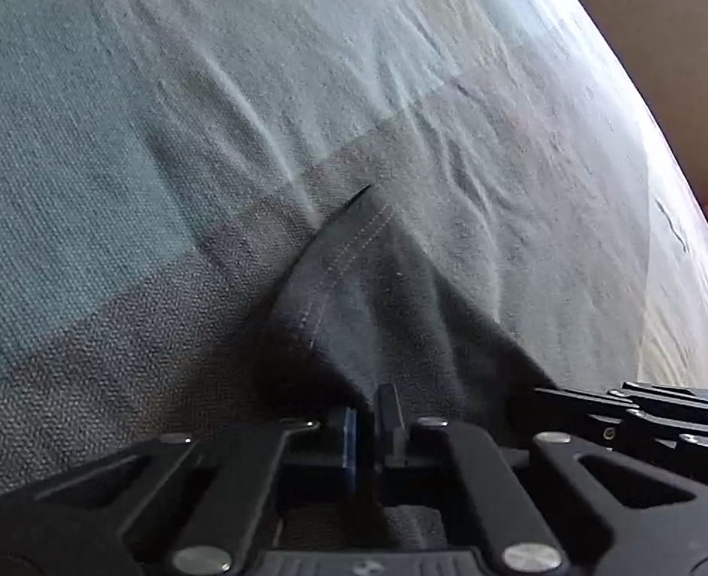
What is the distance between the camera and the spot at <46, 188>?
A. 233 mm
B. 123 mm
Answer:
B
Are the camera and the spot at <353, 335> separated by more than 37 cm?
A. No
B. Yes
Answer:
A
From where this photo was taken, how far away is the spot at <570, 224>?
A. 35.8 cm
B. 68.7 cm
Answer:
A
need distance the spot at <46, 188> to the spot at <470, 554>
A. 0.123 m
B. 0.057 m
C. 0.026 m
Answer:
A
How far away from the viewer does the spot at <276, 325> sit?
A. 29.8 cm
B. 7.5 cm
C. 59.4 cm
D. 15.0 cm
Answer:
D
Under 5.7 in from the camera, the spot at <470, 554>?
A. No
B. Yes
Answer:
B
